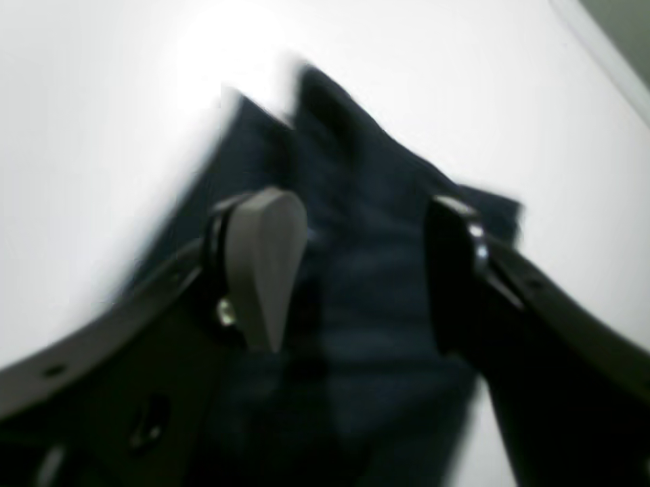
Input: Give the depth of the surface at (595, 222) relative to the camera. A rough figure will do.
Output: ~37cm
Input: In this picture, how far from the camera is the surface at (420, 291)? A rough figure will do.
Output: ~24cm
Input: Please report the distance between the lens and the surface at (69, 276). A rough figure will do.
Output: ~18cm
